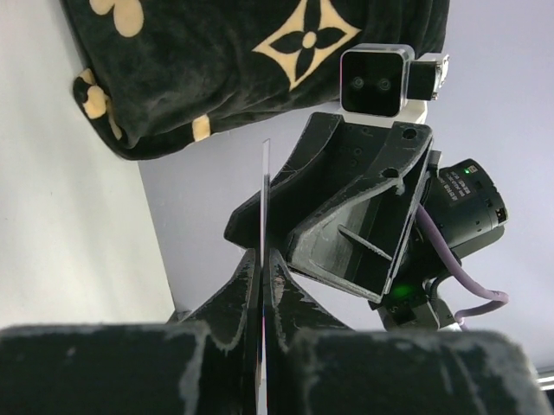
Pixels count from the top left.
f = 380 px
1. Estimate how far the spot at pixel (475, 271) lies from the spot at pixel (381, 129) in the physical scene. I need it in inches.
About 25.1 in
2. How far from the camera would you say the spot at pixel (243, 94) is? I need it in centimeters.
About 54.8 cm
